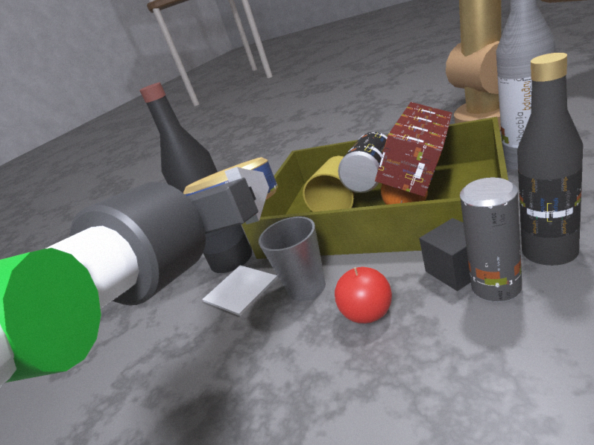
[request] camera to the can at (493, 238) distance pls
[reply] ~16.6 in
[request] Distance of the cup at (327, 189) from the lens?
[reply] ~30.5 in
[request] In this picture, how far from the camera is the tile at (240, 289)?
[reply] ~24.7 in
[request] Roughly how far is the spot at (33, 272) from the tile at (240, 289) in the actual scene?
[reply] ~17.5 in
